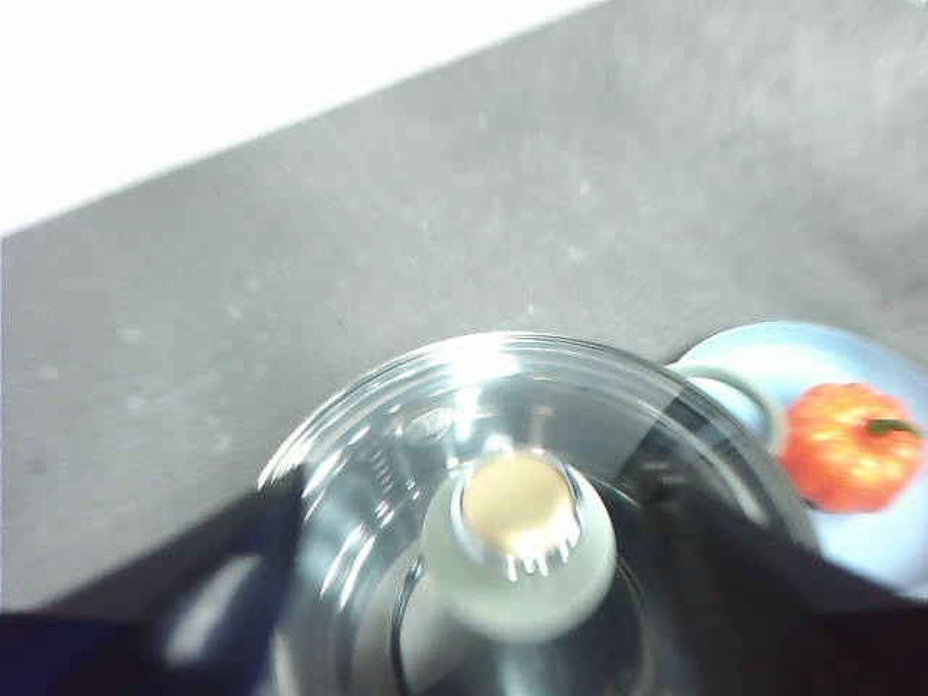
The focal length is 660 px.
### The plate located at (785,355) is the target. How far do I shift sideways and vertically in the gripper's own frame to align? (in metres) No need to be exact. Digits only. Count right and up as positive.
0.24, -0.11

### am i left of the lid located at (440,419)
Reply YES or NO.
NO

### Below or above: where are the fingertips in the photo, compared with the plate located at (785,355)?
below

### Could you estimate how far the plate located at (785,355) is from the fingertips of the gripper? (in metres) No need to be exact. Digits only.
0.44

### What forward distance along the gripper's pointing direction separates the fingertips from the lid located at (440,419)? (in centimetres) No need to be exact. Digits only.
20

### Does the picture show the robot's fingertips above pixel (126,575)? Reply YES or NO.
YES

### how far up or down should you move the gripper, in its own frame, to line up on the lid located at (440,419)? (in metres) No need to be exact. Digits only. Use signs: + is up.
-0.09

